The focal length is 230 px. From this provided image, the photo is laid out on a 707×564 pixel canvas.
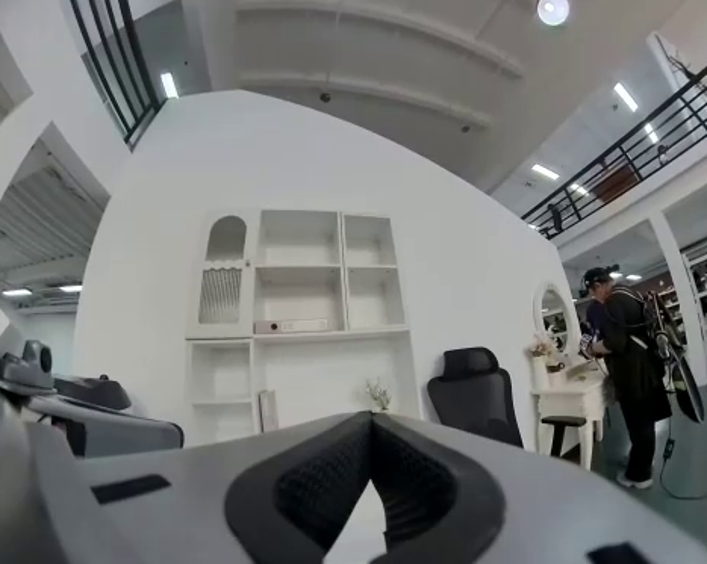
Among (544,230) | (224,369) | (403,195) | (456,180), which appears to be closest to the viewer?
(224,369)

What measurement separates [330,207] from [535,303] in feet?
5.87

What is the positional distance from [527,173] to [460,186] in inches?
166.84

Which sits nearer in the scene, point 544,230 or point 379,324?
point 379,324

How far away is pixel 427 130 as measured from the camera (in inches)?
169.28

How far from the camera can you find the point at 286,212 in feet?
3.85

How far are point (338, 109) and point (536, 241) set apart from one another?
411.9 cm

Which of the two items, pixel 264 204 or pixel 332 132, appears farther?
pixel 332 132

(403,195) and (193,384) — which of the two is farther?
(403,195)

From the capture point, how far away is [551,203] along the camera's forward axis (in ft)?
12.24

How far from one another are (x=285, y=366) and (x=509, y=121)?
19.346 feet

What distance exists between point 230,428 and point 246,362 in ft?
1.15

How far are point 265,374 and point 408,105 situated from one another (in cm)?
501.1

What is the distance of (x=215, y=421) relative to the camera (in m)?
0.95

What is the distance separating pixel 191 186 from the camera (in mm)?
1341

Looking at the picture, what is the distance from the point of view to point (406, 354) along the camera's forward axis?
1.07 m

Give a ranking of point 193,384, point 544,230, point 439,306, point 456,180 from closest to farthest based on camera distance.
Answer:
point 193,384, point 439,306, point 456,180, point 544,230

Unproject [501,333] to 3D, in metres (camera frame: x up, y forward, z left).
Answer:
(-0.356, 1.405, -1.057)

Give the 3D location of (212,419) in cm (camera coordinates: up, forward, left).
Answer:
(-64.8, 91.7, 70.2)

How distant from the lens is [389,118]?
408.6 centimetres

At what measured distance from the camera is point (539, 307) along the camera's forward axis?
5.062 ft

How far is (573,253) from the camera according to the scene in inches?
114.22

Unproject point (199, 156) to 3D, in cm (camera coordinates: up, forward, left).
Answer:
(93.0, 144.2, 113.8)
